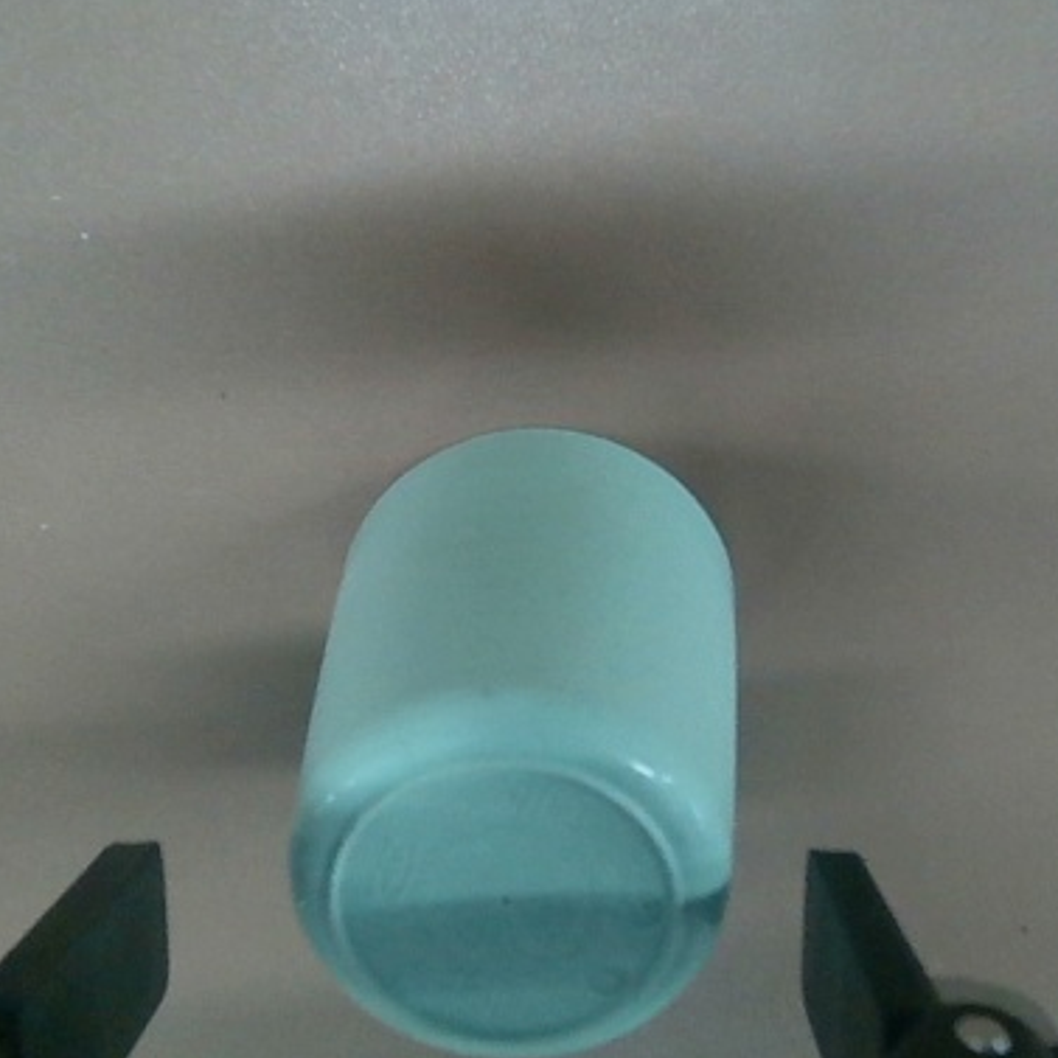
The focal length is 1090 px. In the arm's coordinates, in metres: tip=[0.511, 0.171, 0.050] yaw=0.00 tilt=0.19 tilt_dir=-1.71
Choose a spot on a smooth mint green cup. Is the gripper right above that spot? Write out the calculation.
Smooth mint green cup: pixel (514, 826)
Where the gripper would land: (496, 876)
Error right in the image ≈ 0.005 m
Error up in the image ≈ 0.028 m
Image right, in the arm's axes = (cos(yaw), sin(yaw)) = (cos(0.00), sin(0.00)) = (1.000, 0.000)
Image up, in the arm's axes = (-sin(yaw), cos(yaw)) = (0.000, 1.000)
Move = error right × image right + error up × image up = 0.005 × (1.000, 0.000) + 0.028 × (0.000, 1.000) = (0.005, 0.028) m
New position = tip + move = (0.511, 0.171) + (0.005, 0.028) = (0.516, 0.199) m
Length of the move = √(0.005² + 0.028²) = 0.028 m
Lined up (within 0.02 m)? 0.028 ≥ 0.02, so no
